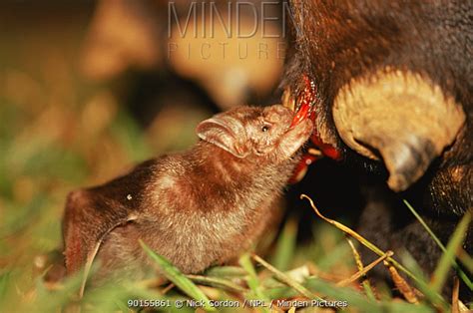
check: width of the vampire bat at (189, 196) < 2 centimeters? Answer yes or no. no
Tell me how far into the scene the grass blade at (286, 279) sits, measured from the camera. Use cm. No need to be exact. 35 centimeters
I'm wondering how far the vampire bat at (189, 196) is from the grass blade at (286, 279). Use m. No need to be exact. 0.04 meters
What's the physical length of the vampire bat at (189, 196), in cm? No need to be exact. 8 centimeters
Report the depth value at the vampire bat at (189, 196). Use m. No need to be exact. 0.34 meters
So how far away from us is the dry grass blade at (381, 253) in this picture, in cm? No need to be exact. 34 centimeters
